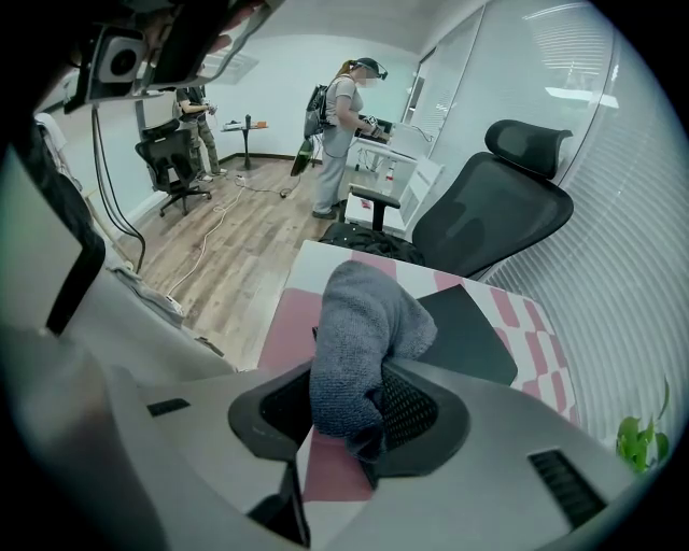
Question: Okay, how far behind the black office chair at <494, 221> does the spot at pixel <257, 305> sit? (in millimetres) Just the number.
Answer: 541

